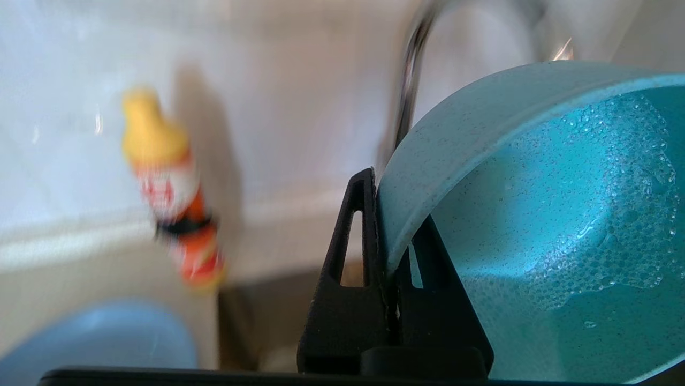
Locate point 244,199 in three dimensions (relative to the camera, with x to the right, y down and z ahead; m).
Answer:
(-0.143, 0.004, 0.499)

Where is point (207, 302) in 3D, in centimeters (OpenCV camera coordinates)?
(-16.2, 12.5, 41.2)

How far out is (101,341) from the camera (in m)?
0.37

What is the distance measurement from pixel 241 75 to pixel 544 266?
37.1 cm

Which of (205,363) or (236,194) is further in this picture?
(236,194)

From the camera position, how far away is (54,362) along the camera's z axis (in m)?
0.36

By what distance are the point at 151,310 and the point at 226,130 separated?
23.2 centimetres

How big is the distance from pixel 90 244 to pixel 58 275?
4.9cm

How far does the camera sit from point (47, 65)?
1.154ft

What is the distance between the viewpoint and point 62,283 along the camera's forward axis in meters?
0.42

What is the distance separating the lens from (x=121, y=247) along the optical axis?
47.2 cm

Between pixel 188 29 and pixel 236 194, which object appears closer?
pixel 188 29

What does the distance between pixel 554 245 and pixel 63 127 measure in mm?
490

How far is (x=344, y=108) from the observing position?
482mm

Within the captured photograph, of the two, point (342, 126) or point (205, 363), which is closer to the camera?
point (205, 363)

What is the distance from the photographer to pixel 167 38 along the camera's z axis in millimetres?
366

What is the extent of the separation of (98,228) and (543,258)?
51.8cm

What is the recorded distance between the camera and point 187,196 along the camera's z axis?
34.4 cm

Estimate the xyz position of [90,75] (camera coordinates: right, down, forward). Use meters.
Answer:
(-0.270, -0.129, 0.367)

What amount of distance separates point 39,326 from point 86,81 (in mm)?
277

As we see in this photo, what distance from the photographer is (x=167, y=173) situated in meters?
0.32
